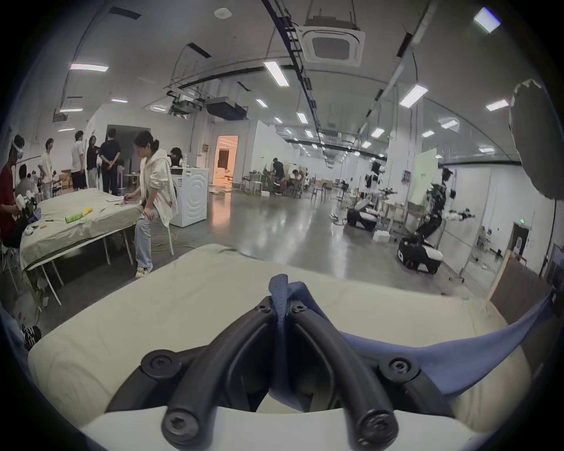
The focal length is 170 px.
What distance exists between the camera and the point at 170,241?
141.7cm

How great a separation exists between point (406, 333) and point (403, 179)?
5.859 metres

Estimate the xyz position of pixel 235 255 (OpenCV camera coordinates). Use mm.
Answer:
(-235, 148, 806)

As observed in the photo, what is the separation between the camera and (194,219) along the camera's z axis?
2.321 metres

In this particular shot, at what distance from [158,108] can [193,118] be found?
5.948ft

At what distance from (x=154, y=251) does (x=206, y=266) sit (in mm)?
1288

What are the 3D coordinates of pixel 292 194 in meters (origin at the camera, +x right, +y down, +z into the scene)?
(0.426, -1.284, 6.632)

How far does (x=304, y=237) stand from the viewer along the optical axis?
8.661ft

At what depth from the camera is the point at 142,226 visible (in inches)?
39.94

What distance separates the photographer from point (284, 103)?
21.554ft

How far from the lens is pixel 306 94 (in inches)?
169.55

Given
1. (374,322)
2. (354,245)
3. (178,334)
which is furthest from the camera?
(354,245)

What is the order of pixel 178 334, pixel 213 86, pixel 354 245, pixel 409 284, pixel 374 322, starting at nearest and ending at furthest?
pixel 178 334 < pixel 374 322 < pixel 409 284 < pixel 354 245 < pixel 213 86

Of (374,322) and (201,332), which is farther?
(374,322)

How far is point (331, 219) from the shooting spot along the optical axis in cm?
403.2

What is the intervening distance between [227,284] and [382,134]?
802.2 cm

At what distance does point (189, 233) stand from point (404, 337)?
237.4cm

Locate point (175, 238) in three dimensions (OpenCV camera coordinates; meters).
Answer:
(-1.329, 0.152, 1.803)

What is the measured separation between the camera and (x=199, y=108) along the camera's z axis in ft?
17.623

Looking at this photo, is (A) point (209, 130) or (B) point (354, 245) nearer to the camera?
(B) point (354, 245)

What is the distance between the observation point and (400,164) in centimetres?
455.0

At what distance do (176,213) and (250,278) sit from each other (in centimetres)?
118.3

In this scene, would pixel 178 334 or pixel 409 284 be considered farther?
pixel 409 284
